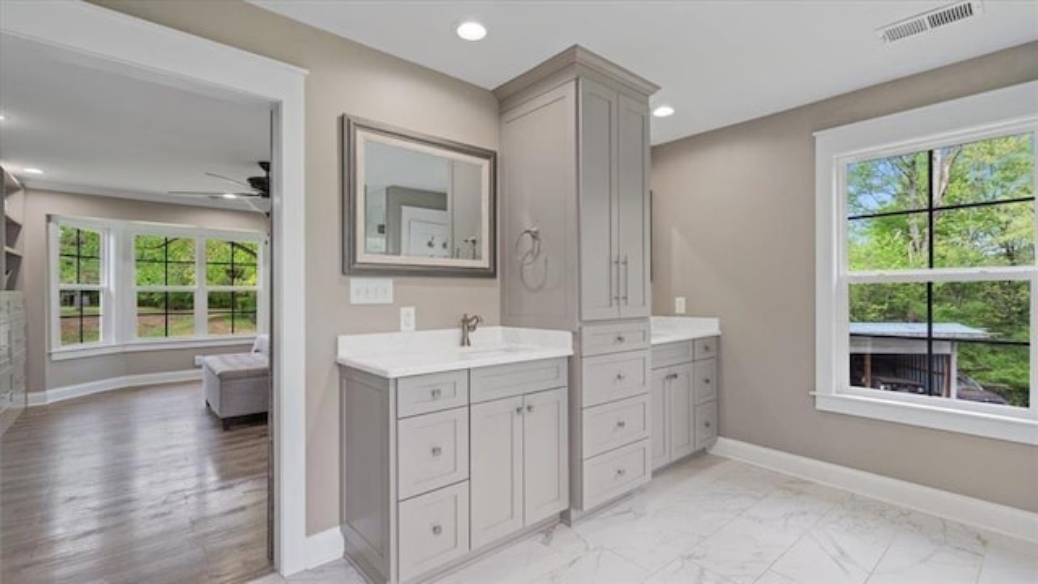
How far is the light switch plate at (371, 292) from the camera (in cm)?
232.6
